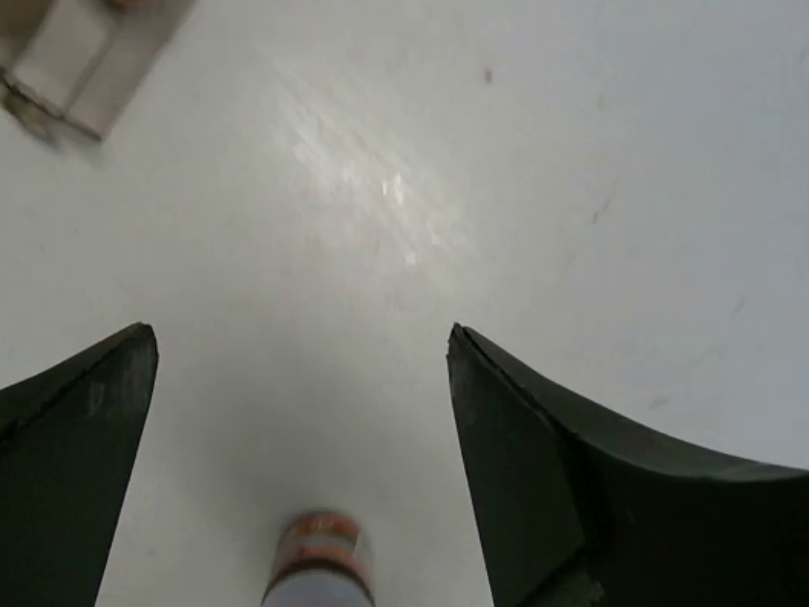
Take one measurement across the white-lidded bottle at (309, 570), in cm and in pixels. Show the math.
True size ≈ 5.5 cm
Edges: (273, 570), (371, 570)
Apparent size = 371 - 273 = 98 px
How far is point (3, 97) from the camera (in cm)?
36.0
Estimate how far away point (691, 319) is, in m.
0.380
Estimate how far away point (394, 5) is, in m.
0.388
